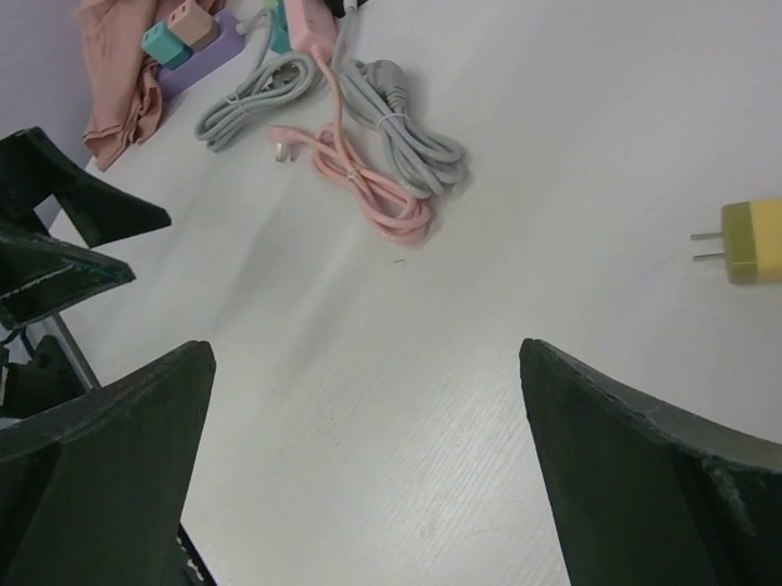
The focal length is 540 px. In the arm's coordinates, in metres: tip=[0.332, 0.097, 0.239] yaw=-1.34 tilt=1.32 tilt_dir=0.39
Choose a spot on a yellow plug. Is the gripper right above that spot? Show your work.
Yellow plug: at (773, 233)
Going straight down, the gripper lands at: (563, 434)
Error right in the picture: about 0.127 m
Error up in the picture: about 0.089 m
Picture right, in the arm's axes = (cos(yaw), sin(yaw)) = (cos(-1.34), sin(-1.34)) = (0.229, -0.973)
Picture up, in the arm's axes = (-sin(yaw), cos(yaw)) = (0.973, 0.229)
Move = error right * picture right + error up * picture up = 0.127 * (0.229, -0.973) + 0.089 * (0.973, 0.229) = (0.116, -0.103) m
Goal = tip + move = (0.332, 0.097) + (0.116, -0.103) = (0.448, -0.006) m
Distance to move = sqrt(0.116^2 + (-0.103)^2) = 0.155 m
Lined up (within 0.02 m)? 0.155 >= 0.02, so no
